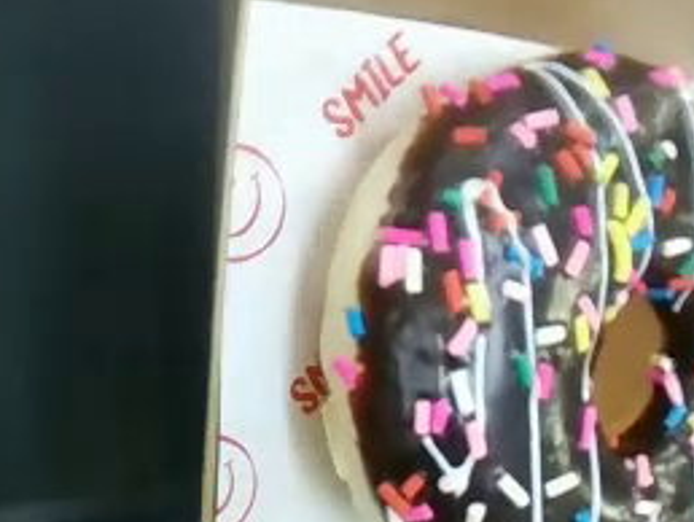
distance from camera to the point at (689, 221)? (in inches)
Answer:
5.2 inches
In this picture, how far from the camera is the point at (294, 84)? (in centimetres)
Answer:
14.0 centimetres
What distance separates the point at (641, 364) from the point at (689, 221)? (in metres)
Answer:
0.022 metres
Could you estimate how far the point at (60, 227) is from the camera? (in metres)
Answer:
0.262 metres
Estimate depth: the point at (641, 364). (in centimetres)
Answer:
14.0 centimetres
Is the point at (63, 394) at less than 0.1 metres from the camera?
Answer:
nope
